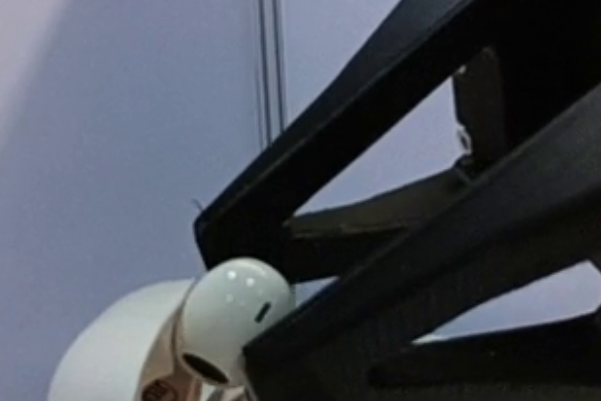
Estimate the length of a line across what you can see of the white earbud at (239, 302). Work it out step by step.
Real span ≈ 1.8 cm
Opposite edges: (195, 370), (266, 262)
Span in pixels = √((266 − 195)² + (370 − 262)²) = 129 px
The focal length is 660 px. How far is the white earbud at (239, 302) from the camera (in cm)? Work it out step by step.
Distance = focal length × real span / span in pixels = 660 × 1.8 / 129 = 9.2 cm
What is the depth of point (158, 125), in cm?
79.8
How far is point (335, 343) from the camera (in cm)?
8.2
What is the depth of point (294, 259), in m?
0.11
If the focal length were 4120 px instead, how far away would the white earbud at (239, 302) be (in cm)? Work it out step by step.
Distance = focal length × real span / span in pixels = 4120 × 1.8 / 129 = 57.5 cm
